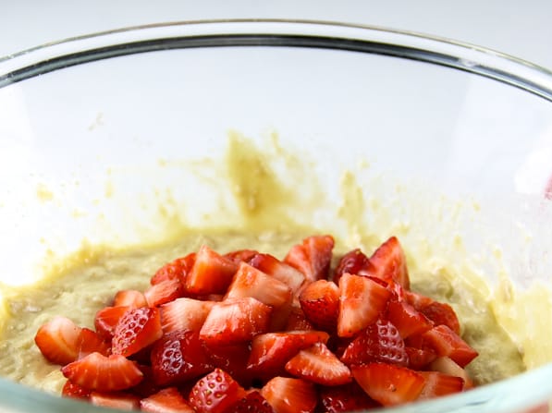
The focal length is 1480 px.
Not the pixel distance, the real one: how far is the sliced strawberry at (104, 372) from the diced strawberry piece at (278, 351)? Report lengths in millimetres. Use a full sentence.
The sliced strawberry at (104, 372) and the diced strawberry piece at (278, 351) are 48 mm apart.
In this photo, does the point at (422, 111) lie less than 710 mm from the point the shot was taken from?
Yes.
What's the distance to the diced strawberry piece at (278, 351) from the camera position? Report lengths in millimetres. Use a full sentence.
The diced strawberry piece at (278, 351) appears at a camera distance of 409 mm.
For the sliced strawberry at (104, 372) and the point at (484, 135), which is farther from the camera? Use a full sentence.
In this photo, of the sliced strawberry at (104, 372) and the point at (484, 135), the more distant one is the point at (484, 135).
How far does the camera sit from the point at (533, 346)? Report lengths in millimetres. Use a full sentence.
The estimated depth of the point at (533, 346) from the camera is 455 mm.
